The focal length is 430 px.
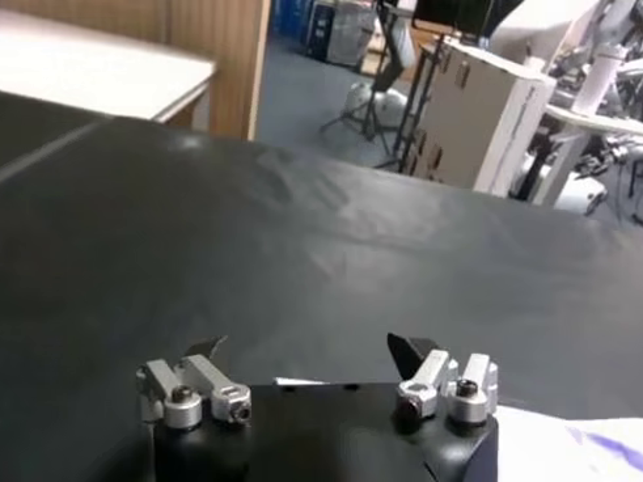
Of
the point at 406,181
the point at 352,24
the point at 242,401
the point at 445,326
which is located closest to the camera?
the point at 242,401

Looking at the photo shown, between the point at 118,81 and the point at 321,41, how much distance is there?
6515 mm

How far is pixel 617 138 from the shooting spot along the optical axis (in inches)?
81.15

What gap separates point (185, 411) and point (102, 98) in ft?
2.138

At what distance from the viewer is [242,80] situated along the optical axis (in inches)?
41.07

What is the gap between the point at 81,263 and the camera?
1.027ft

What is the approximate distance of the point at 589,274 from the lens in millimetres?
480

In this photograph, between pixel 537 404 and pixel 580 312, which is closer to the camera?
pixel 537 404

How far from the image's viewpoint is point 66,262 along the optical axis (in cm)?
31.1

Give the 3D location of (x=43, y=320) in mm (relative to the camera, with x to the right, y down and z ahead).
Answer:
(-177, 51, 261)

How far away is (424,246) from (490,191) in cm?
101.0

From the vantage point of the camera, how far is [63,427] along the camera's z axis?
0.683ft

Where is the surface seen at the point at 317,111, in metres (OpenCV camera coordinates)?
(-0.041, -1.149, 3.849)

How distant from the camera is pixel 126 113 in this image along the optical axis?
627 millimetres

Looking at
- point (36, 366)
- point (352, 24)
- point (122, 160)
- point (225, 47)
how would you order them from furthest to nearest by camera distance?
point (352, 24), point (225, 47), point (122, 160), point (36, 366)

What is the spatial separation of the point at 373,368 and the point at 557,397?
0.434ft

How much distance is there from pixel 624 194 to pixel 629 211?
354 millimetres

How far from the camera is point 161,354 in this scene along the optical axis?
0.856 feet

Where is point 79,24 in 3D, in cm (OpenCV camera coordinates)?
(-72.6, -64.9, 123.5)

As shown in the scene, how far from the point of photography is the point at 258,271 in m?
0.355

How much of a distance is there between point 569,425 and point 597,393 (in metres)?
0.069

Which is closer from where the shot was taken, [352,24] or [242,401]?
[242,401]

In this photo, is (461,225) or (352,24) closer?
(461,225)
